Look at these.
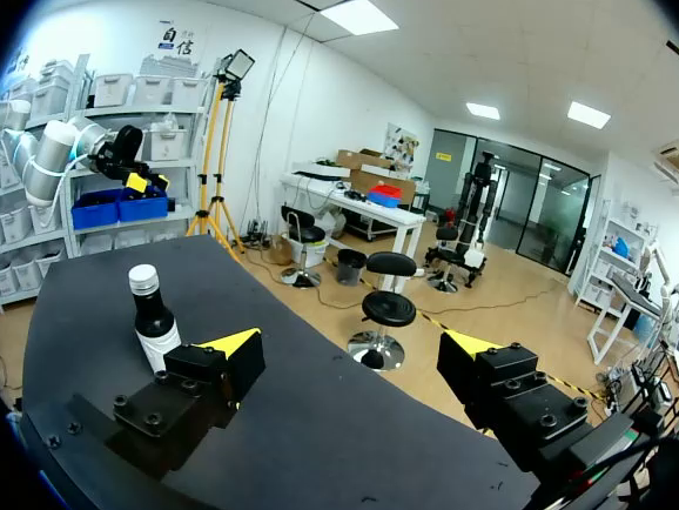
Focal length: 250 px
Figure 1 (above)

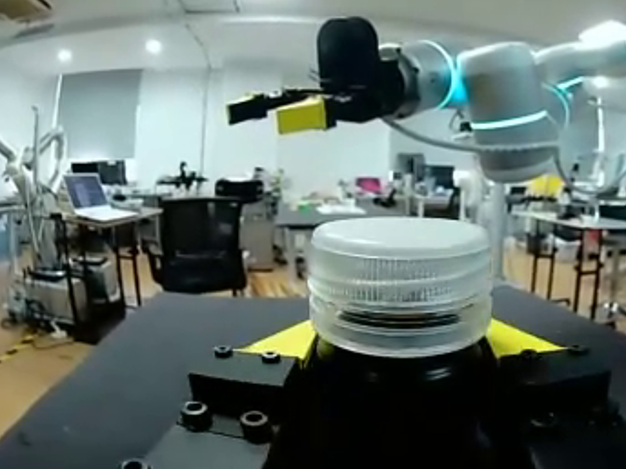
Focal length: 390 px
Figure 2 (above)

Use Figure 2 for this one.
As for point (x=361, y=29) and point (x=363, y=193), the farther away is point (x=363, y=193).
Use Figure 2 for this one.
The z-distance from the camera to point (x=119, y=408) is 0.3 meters.
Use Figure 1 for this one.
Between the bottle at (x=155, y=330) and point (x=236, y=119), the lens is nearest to the bottle at (x=155, y=330).
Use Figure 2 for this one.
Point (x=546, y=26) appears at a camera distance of 2.8 meters.
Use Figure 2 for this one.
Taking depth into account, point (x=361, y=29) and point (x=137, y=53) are 4.3 meters apart.
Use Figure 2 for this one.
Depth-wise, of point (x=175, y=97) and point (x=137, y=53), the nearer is point (x=137, y=53).
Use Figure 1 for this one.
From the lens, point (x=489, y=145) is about 4.4 meters away.
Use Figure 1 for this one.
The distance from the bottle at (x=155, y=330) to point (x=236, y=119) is 2.5 meters.
